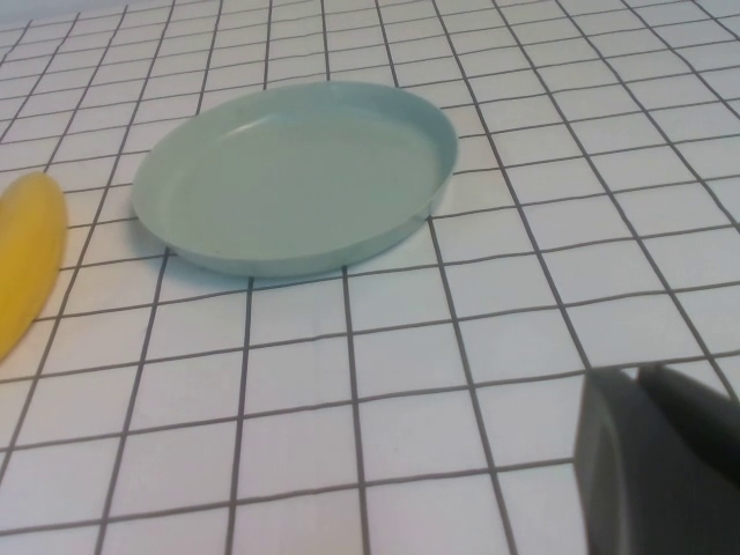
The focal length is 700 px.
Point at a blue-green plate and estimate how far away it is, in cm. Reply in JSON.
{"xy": [296, 175], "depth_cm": 42.3}
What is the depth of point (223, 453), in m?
0.283
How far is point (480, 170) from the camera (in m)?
0.413
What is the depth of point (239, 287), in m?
0.359
